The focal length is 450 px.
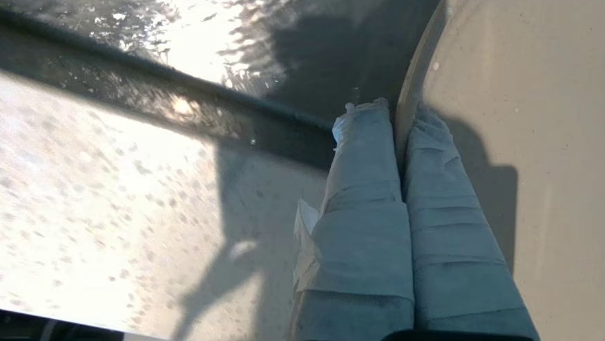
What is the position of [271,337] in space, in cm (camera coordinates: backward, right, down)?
(-23.9, -1.6, 8.6)

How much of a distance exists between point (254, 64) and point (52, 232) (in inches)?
4.77

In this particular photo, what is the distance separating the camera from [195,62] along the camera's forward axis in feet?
0.751

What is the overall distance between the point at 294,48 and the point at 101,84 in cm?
9.4

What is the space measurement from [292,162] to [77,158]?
96 mm

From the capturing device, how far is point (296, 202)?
22.8 cm

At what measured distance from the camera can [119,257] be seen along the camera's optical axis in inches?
8.62

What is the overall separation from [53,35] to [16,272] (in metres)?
0.109

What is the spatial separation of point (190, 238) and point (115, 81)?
0.270 feet

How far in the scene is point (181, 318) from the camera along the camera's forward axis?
0.751 ft

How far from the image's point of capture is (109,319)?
0.222m

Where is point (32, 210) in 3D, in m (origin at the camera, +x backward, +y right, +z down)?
(-0.209, -0.118, 0.017)

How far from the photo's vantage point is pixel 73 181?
21.0cm

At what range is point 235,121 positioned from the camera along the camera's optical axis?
0.758 ft

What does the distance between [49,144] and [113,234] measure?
4.9cm

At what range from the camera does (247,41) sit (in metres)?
0.231

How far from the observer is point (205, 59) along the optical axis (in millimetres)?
229

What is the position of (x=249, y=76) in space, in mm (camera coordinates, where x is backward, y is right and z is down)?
(-236, -28, -50)
